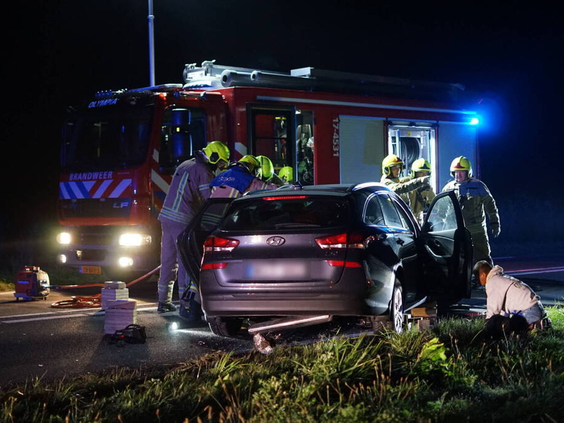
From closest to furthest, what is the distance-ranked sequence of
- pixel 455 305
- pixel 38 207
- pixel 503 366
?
pixel 503 366 → pixel 455 305 → pixel 38 207

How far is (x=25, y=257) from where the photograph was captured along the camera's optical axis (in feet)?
53.9

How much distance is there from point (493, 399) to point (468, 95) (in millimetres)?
13470

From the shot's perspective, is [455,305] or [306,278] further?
[455,305]

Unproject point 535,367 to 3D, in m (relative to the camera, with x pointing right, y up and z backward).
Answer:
(1.72, -1.05, -6.42)

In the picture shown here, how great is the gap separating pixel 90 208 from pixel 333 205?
5.76 m

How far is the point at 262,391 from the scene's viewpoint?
5.59 meters

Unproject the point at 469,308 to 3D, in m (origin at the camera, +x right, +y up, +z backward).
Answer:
(2.06, -1.07, -10.44)

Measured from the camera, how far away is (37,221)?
2358 centimetres

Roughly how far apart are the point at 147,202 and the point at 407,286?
15.3 ft

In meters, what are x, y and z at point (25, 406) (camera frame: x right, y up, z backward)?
(-1.51, -1.15, -5.56)

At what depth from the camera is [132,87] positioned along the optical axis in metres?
29.7

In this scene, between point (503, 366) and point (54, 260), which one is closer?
point (503, 366)

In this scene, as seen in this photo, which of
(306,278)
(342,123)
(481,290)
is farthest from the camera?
(342,123)

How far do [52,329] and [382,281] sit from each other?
3602mm

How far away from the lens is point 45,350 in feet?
27.1

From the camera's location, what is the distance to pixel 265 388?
5.73 metres

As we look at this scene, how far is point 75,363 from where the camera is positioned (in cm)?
764

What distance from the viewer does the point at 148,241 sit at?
1226cm

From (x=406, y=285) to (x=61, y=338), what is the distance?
10.7 ft

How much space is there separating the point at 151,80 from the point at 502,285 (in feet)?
41.0

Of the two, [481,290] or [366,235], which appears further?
[481,290]

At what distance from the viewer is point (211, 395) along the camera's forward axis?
563cm
